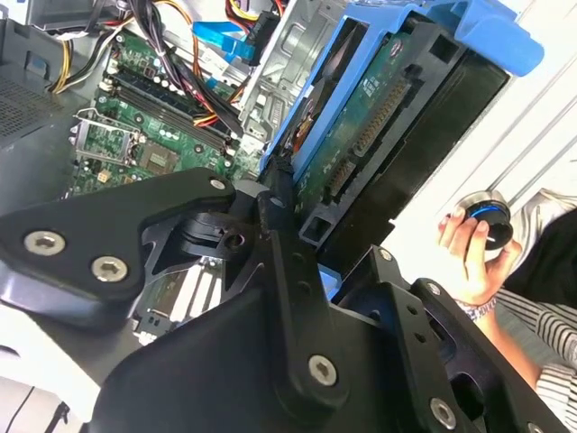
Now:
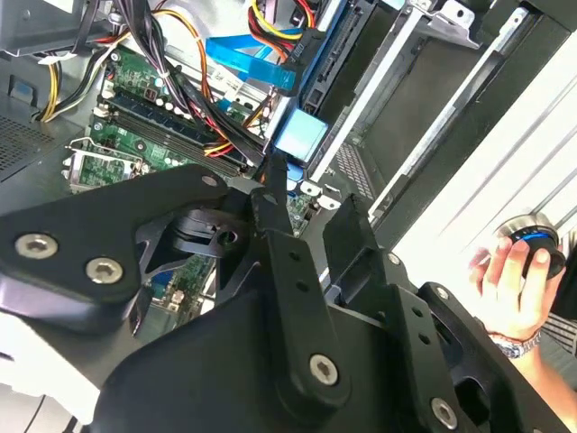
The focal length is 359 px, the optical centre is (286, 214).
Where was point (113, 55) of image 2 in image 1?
[118, 37]
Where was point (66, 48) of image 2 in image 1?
[80, 27]
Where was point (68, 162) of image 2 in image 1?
[74, 130]
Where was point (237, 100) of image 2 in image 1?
[224, 81]
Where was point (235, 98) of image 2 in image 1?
[222, 79]
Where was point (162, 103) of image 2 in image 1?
[159, 80]
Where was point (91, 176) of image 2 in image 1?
[94, 144]
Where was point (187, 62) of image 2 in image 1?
[182, 46]
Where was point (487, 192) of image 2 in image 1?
[446, 171]
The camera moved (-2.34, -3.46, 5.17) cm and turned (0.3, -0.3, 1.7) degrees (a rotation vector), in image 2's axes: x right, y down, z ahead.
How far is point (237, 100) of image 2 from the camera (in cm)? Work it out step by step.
Match in image 1: (224, 81)
Lens distortion: small
Without the rotation = (224, 81) rotated by (-0.3, 0.3, -1.7) degrees = (222, 85)
Disparity in x = 222 − 237 = -15 px
Pixels from centre = 222 − 286 = -64 px
Depth = (focal length × move right − pixels from centre × move ahead) / disparity = (359 × (-2.34) − (-64) × 5.17) / (-15) = (-840.06 − (-330.88)) / (-15) = -509.18 / (-15) = 33.9 cm
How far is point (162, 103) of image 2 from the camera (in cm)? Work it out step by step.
Match in image 1: (159, 80)
Lens distortion: small
Without the rotation = (159, 80) rotated by (-0.3, 0.3, -1.7) degrees = (157, 86)
Disparity in y = 86 − 103 = -17 px
Pixels from centre = 86 − 214 = -128 px
Depth = (focal length × move down − pixels from centre × move ahead) / disparity = (359 × (-3.46) − (-128) × 5.17) / (-17) = (-1242.14 − (-661.76)) / (-17) = -580.38 / (-17) = 34.1 cm
